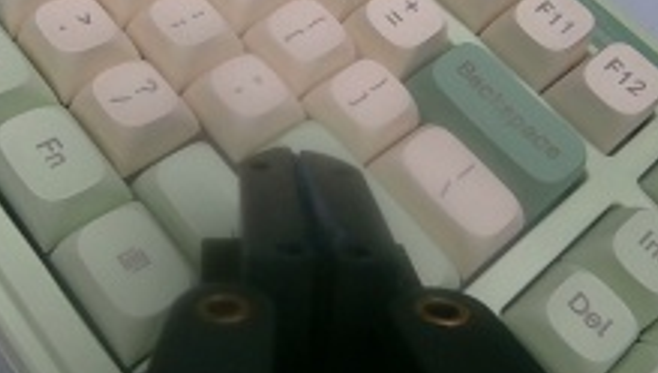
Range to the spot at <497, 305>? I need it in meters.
The distance between the lens and the spot at <497, 305> is 0.12 meters.
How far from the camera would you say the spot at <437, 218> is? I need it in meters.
Measured from the camera, the spot at <437, 218> is 0.12 meters away.
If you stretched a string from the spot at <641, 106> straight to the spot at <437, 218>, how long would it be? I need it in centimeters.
distance from the spot at <641, 106> to the spot at <437, 218> is roughly 5 centimeters
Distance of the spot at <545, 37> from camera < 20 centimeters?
yep
